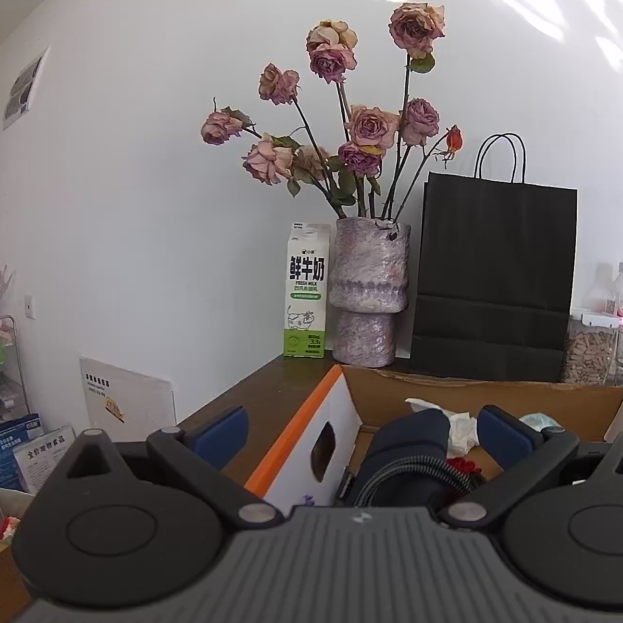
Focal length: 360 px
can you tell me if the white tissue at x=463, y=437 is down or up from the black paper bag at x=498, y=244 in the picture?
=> down
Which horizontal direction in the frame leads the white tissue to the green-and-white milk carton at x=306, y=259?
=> left
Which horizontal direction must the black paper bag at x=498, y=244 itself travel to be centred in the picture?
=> left
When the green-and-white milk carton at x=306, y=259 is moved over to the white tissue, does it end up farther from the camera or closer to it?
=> closer
